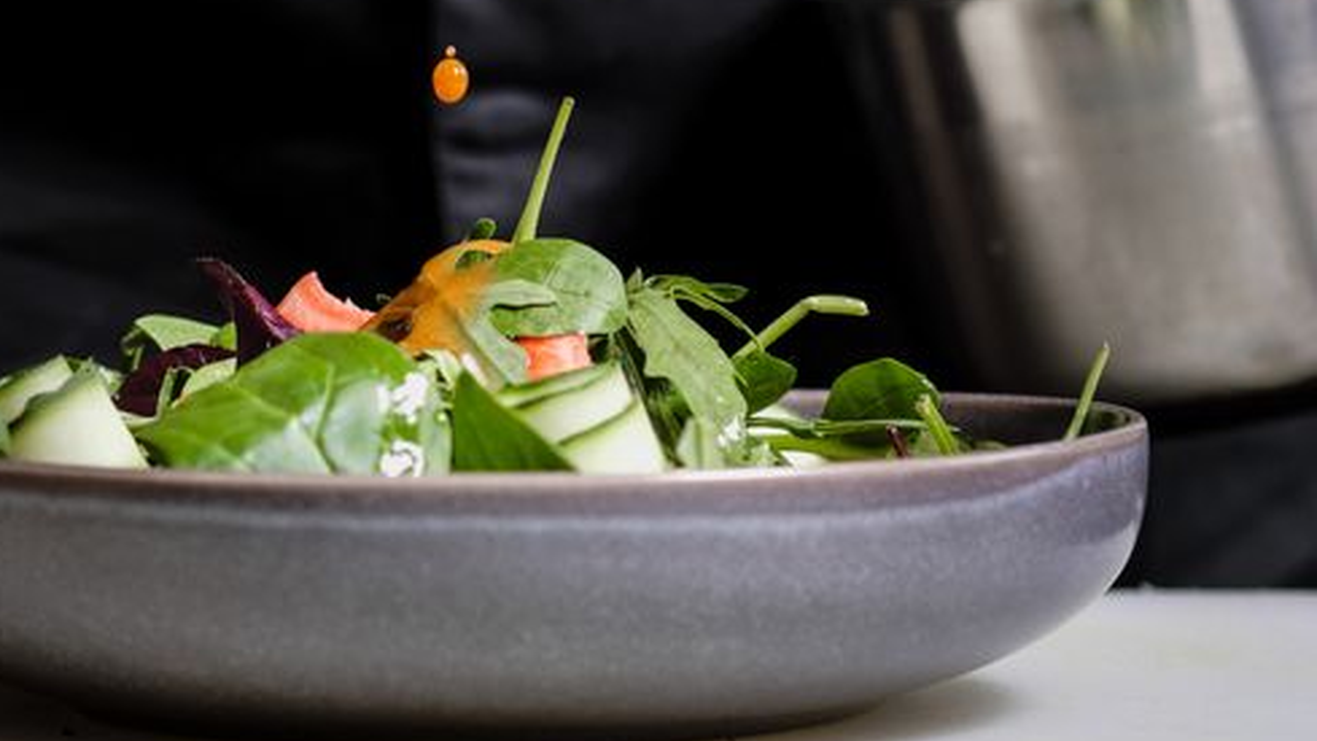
From the viewpoint of this photo, the salad @ x=469, y=375 is 59 cm away.
